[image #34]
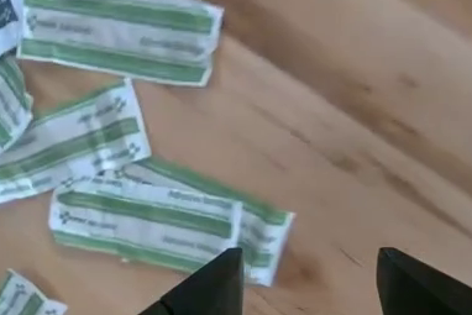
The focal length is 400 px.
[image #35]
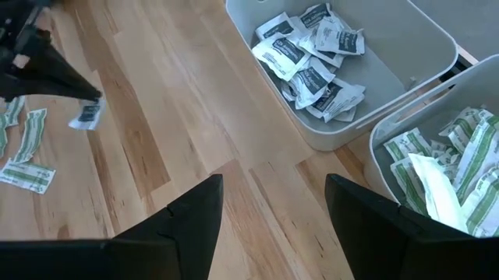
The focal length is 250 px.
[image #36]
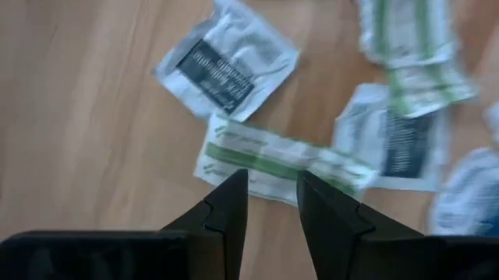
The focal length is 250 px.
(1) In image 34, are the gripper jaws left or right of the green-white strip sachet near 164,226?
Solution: Right
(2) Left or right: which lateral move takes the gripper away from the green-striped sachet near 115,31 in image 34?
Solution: Right
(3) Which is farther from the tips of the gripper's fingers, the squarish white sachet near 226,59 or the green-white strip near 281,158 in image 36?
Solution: The squarish white sachet
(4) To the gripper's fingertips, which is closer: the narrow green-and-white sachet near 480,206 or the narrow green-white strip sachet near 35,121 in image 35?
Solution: The narrow green-and-white sachet
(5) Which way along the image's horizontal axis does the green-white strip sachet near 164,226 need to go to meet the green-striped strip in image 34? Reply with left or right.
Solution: Left
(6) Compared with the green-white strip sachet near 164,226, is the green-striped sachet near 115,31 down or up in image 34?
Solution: Up
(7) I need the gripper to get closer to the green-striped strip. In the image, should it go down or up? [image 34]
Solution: Up
